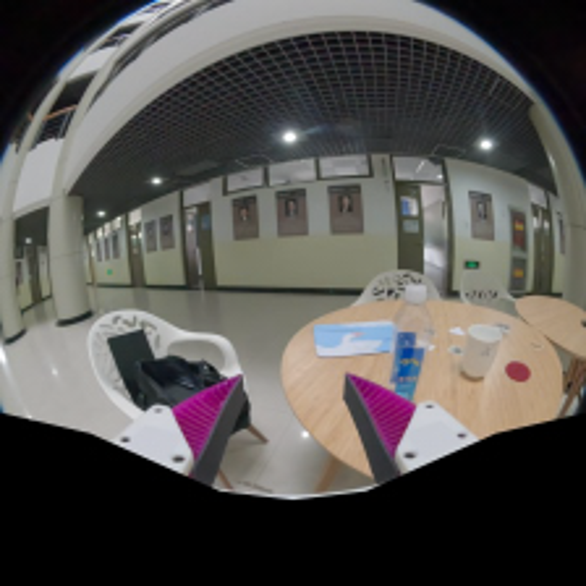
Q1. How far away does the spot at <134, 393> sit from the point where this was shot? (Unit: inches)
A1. It's about 26.5in away.

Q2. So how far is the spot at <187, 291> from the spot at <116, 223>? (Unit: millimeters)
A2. About 3395mm apart.

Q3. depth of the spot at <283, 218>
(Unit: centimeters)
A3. That's 419.0cm.

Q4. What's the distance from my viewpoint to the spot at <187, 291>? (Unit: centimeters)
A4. About 502.2cm from the camera.

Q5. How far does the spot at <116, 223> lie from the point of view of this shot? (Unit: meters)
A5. 4.993m or so.

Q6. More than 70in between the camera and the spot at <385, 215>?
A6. yes

